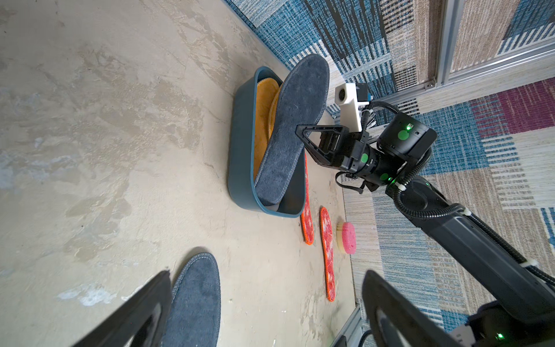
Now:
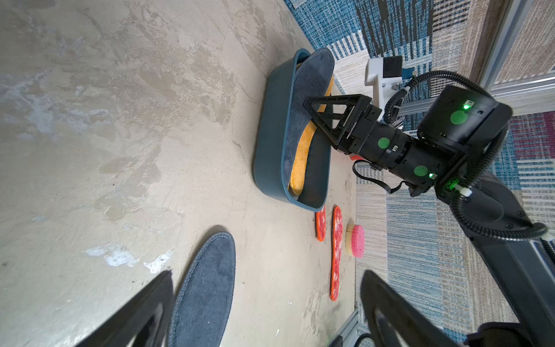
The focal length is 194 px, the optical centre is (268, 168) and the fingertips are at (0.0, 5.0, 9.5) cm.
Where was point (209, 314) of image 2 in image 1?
[197, 337]
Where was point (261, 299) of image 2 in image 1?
[252, 312]
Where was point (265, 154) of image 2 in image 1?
[238, 171]
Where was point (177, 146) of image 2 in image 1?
[145, 177]
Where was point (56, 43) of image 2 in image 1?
[11, 102]
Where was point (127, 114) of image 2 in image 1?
[90, 156]
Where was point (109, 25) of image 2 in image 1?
[64, 76]
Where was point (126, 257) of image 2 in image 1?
[101, 295]
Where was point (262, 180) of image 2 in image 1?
[238, 196]
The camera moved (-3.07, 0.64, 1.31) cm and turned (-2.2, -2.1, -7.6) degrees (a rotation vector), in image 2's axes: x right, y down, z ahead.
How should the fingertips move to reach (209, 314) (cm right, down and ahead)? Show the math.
Same point in image 1: (197, 337)
Lens distortion: small
Corrected for the turn = (197, 337) rotated by (2.2, 2.1, 7.6) degrees = (187, 312)
Shift in x = 187 - 209 = -22 px
Pixels from centre = 187 - 268 = -81 px
Depth = (focal length · move right - pixels from centre · move ahead) / shift = (194 · (-3.07) - (-81) · 1.31) / (-22) = (-595.58 - (-106.11)) / (-22) = -489.47 / (-22) = 22.2 cm
Right of the camera ≈ -6.7 cm
Down from the camera ≈ 15.7 cm
Offset = (right, down, depth) - fingertips = (-6.7, 15.7, 22.2) - (0.0, 5.0, 9.5) = (-6.7, 10.7, 12.7) cm
Between the fingers? no
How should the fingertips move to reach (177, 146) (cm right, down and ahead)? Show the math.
Same point in image 1: (145, 177)
Lens distortion: small
Corrected for the turn = (145, 177) rotated by (2.2, 2.1, 7.6) degrees = (155, 154)
Shift in x = 155 - 177 = -22 px
Pixels from centre = 155 - 268 = -113 px
Depth = (focal length · move right - pixels from centre · move ahead) / shift = (194 · (-3.07) - (-113) · 1.31) / (-22) = (-595.58 - (-148.03)) / (-22) = -447.55 / (-22) = 20.3 cm
Right of the camera = (x - centre x) · depth / focal length = (177 - 268) · 20.3 / 194 = -9.5 cm
Down from the camera = (y - centre y) · depth / focal length = (146 - 168) · 20.3 / 194 = -2.3 cm
Offset = (right, down, depth) - fingertips = (-9.5, -2.3, 20.3) - (0.0, 5.0, 9.5) = (-9.5, -7.3, 10.8) cm
Between the fingers? no
